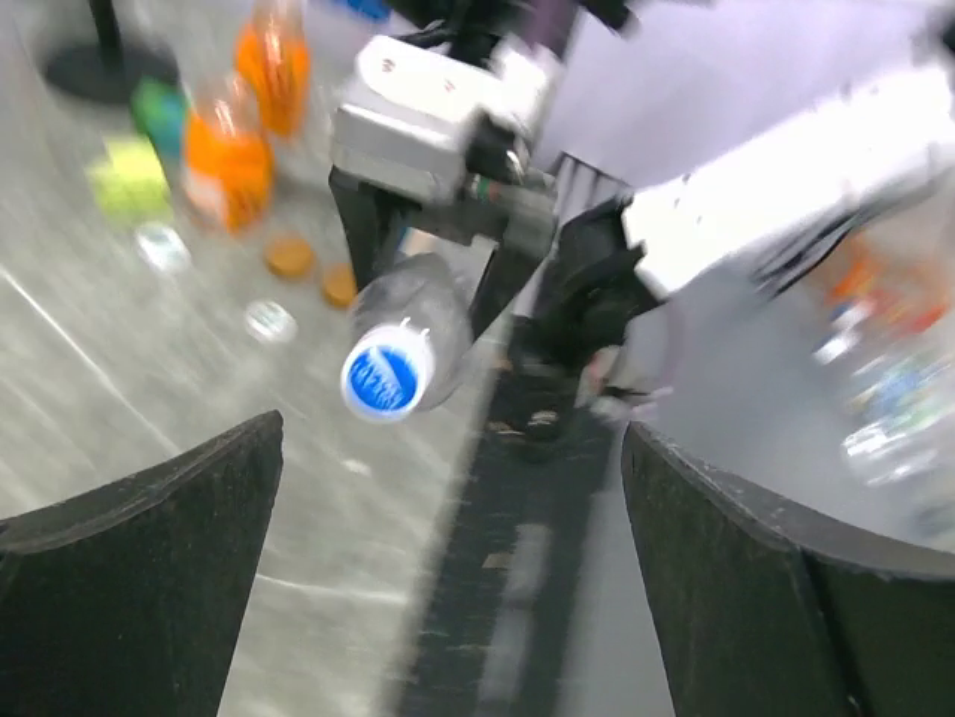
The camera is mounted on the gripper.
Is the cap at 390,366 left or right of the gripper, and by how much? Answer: Left by 2.4 centimetres
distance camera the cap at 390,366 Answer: About 20.2 centimetres
